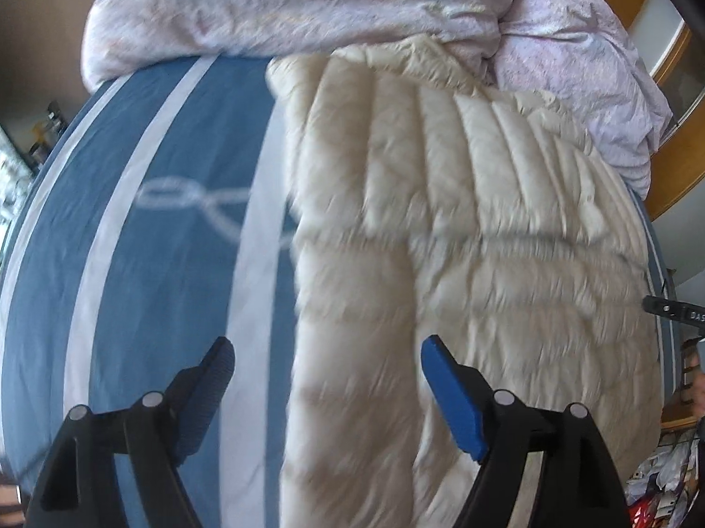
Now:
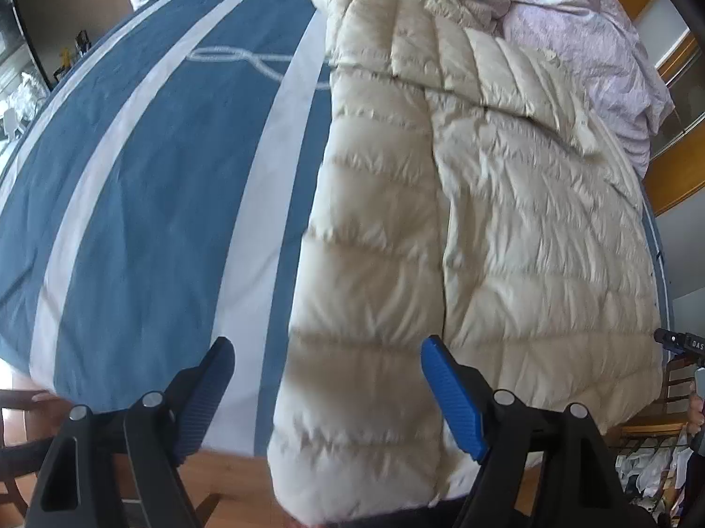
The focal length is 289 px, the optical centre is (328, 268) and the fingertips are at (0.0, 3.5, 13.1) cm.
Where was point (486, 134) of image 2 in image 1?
[480, 289]
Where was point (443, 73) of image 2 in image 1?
[432, 210]
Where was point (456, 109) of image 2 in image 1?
[446, 257]
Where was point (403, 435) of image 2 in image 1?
out of view
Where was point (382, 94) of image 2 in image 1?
[355, 272]
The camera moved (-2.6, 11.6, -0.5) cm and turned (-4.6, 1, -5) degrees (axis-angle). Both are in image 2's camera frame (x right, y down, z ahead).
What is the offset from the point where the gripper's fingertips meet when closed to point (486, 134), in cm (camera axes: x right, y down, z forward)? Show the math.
In image 1: (480, 289)
Lens distortion: too large to triangulate
Depth by eye ≈ 19.0 cm
Right of the camera ≈ 12.7 cm
Down from the camera ≈ -10.8 cm
Offset = (right, down, depth) - fingertips = (12.7, -10.8, 19.0) - (0.0, 3.5, 13.1) = (12.7, -14.3, 5.9) cm
Is that point where the fingertips would close? no
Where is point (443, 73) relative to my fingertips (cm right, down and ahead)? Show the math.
In image 1: (432, 210)
Lens distortion: too large to triangulate
Depth by eye ≈ 18.9 cm
Right of the camera ≈ 9.7 cm
Down from the camera ≈ -16.4 cm
Offset = (right, down, depth) - fingertips = (9.7, -16.4, 18.9) - (0.0, 3.5, 13.1) = (9.7, -19.9, 5.8) cm
Is that point where the fingertips would close? no
